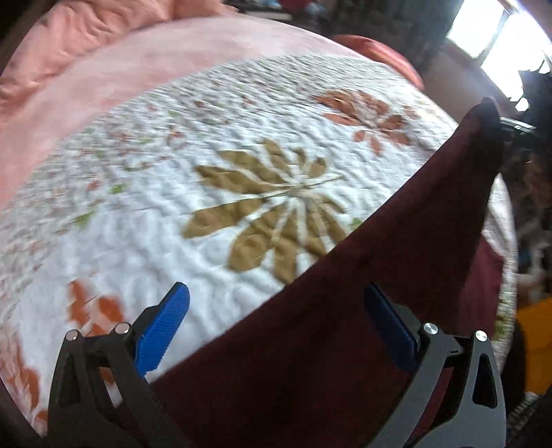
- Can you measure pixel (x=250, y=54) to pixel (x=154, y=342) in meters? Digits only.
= 0.479
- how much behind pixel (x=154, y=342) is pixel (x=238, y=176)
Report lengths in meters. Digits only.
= 0.111
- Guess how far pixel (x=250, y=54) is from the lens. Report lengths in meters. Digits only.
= 0.328
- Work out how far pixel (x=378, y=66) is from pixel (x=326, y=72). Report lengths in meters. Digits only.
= 0.419
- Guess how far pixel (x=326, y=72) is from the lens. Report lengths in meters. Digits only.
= 0.338
